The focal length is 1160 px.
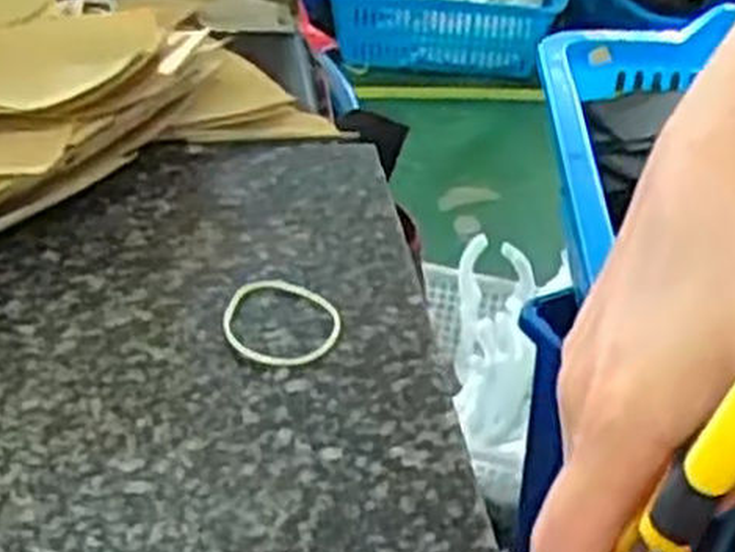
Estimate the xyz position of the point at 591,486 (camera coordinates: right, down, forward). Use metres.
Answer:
(0.056, 0.052, 0.291)

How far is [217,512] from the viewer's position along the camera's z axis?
34.7cm

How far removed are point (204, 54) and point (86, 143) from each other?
0.104 m

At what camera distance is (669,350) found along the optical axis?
0.916 feet

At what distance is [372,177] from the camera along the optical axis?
50.9cm

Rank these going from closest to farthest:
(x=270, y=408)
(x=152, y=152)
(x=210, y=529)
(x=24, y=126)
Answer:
1. (x=210, y=529)
2. (x=270, y=408)
3. (x=24, y=126)
4. (x=152, y=152)

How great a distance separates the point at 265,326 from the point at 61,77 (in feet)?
0.471

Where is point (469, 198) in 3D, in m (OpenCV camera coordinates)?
(0.172, -0.131, 1.959)

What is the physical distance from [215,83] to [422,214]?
1.371 m

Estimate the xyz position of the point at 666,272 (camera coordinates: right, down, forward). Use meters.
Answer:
(0.076, -0.001, 0.295)

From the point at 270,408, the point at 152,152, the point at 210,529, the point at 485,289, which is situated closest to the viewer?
the point at 210,529

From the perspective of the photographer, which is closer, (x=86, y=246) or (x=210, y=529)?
(x=210, y=529)

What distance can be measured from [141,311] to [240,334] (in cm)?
3.9

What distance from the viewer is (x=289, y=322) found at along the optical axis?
0.423m

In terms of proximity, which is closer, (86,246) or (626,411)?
(626,411)

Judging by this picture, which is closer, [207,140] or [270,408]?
[270,408]

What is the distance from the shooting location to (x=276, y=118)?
55.4 centimetres

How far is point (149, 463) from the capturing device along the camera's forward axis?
0.360 metres

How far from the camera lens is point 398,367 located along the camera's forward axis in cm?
40.8

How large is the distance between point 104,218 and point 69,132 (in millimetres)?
39

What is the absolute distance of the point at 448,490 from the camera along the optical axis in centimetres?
36.1

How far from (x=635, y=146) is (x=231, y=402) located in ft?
1.882

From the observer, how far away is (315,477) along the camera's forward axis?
362mm
